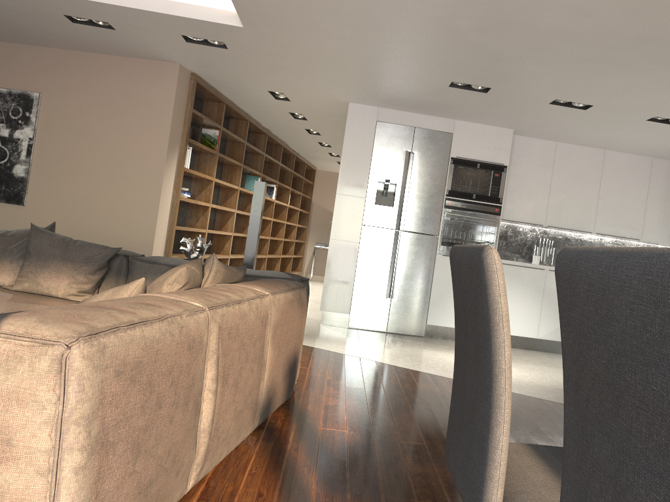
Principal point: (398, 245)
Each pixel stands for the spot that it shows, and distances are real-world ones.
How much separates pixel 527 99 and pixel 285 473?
417cm

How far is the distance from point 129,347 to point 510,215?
5.85 m

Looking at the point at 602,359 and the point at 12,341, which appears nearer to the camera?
the point at 602,359

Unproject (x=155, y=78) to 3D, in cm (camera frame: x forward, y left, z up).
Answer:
(583, 246, 169)

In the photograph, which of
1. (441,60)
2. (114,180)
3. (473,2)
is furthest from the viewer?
(114,180)

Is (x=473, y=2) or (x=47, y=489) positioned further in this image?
(x=473, y=2)

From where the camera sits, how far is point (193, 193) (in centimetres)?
704

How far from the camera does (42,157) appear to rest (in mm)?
5884

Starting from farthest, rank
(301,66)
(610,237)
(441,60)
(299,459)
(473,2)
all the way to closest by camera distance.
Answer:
(610,237)
(301,66)
(441,60)
(473,2)
(299,459)

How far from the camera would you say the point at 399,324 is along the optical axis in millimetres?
6482

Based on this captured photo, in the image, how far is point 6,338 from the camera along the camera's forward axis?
3.94ft

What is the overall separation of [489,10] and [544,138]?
345 cm

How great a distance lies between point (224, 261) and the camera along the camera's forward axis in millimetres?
7941

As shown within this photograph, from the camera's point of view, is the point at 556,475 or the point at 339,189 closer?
the point at 556,475

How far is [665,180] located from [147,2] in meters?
5.93

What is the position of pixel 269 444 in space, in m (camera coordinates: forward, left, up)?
(2.56, 0.57, -0.88)

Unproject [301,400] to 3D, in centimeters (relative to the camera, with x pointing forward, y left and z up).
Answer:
(331, 56, -89)

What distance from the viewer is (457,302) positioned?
135cm

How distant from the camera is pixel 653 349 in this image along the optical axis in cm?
49

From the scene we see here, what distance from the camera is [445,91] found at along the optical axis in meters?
5.48

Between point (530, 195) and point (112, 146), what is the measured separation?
15.2 ft

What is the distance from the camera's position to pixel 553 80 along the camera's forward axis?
474cm

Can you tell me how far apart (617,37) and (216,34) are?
3.13m
